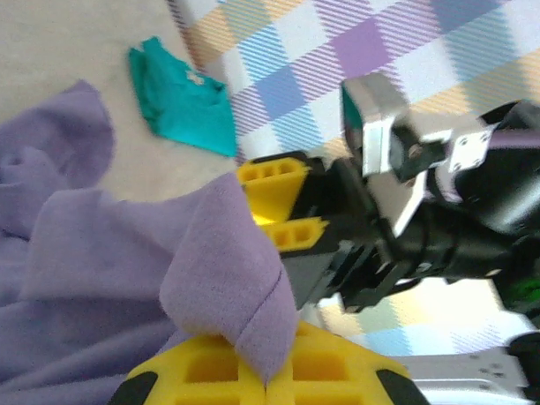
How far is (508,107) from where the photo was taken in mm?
204

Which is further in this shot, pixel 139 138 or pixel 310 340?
pixel 139 138

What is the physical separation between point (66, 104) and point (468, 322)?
80.1 cm

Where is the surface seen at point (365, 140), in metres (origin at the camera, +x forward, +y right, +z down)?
(0.162, 0.045, -0.029)

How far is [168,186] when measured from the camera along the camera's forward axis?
49.8cm

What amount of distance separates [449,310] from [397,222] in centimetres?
65.4

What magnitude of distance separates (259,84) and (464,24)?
0.38 meters

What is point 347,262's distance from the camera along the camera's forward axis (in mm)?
185

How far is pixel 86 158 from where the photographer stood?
367mm

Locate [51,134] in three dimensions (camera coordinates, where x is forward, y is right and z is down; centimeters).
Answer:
(33.1, -21.3, -6.6)

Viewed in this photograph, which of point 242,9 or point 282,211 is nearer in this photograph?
point 282,211

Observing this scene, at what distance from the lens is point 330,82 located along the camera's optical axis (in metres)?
0.68

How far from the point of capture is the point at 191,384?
60mm

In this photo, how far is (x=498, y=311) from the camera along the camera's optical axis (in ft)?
2.27

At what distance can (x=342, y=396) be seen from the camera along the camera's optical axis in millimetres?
58

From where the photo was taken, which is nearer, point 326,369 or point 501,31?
point 326,369

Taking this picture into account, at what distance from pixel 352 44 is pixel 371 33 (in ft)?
0.13

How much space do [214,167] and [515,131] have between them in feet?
1.64

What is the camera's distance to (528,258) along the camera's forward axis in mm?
222

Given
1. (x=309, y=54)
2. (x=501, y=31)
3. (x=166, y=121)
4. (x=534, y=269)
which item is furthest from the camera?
(x=309, y=54)

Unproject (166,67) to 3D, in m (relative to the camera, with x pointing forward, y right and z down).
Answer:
(0.512, -0.155, -0.202)

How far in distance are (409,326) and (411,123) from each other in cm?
72.5

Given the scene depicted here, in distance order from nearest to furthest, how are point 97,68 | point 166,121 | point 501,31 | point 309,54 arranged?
point 97,68 < point 166,121 < point 501,31 < point 309,54
